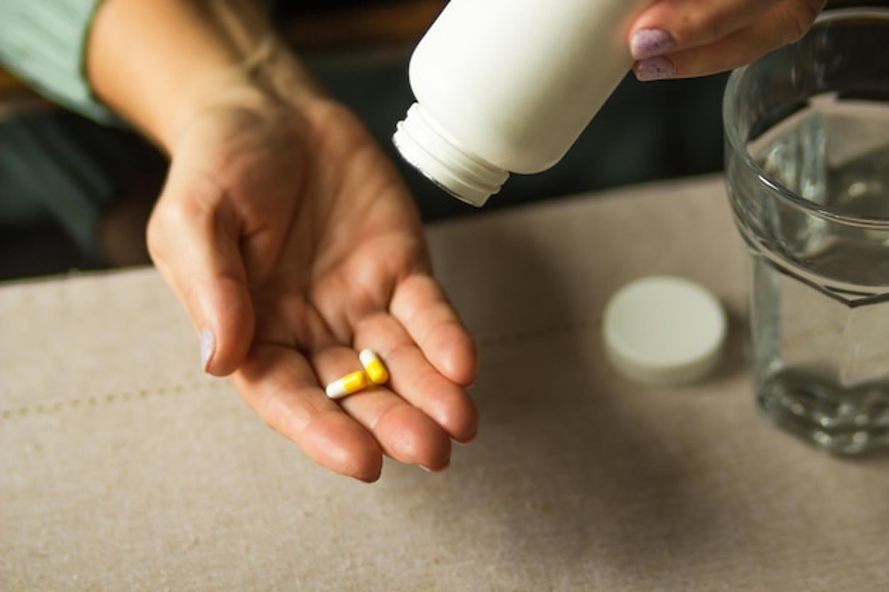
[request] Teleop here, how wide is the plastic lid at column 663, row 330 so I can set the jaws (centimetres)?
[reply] 4.2 centimetres
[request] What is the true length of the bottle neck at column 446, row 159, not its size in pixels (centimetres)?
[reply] 3.4 centimetres
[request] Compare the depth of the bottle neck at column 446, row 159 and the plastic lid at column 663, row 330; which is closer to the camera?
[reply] The bottle neck
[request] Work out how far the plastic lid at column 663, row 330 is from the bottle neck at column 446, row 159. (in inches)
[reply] 4.8 inches
